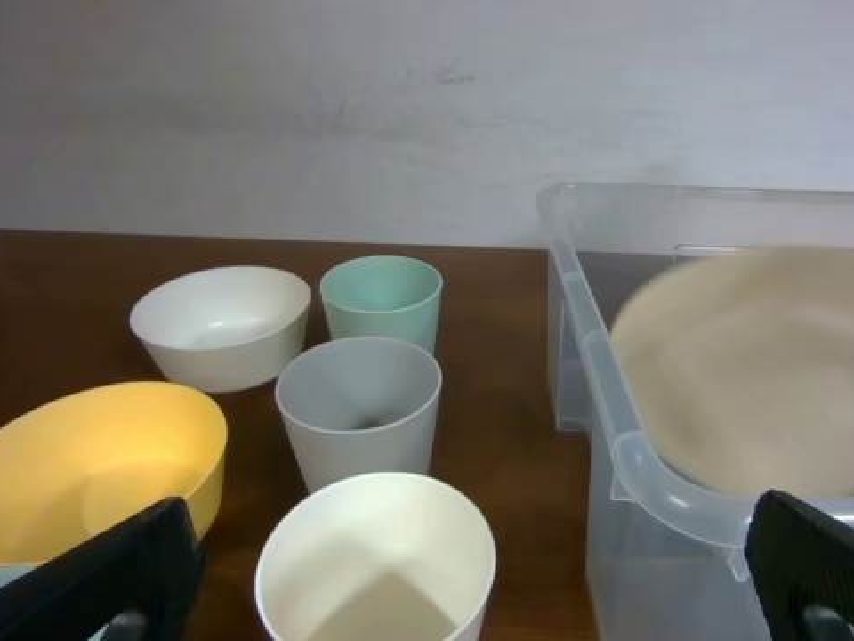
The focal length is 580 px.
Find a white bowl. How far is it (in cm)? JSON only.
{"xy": [219, 319], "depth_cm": 45.1}
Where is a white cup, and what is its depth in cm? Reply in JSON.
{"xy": [358, 385], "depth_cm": 31.2}
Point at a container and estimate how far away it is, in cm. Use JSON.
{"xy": [666, 567], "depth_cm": 18.8}
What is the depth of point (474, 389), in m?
0.413
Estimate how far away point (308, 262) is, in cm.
59.1
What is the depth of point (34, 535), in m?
0.283
